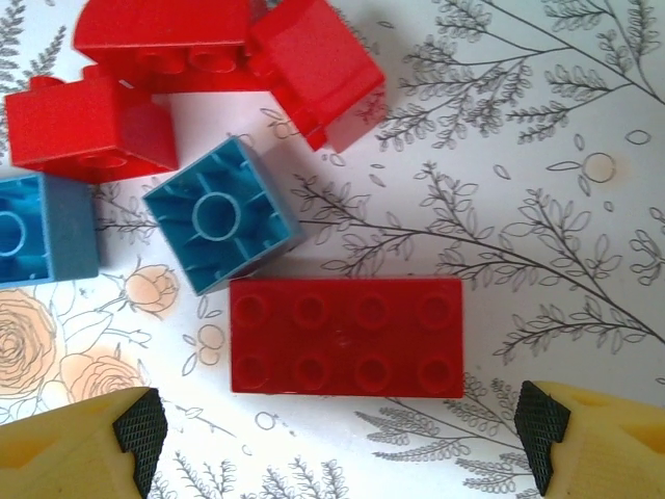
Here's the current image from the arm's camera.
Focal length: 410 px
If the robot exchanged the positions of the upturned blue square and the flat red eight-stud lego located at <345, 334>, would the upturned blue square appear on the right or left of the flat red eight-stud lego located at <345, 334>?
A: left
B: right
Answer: B
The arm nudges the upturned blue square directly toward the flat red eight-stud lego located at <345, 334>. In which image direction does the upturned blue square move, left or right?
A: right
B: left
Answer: A
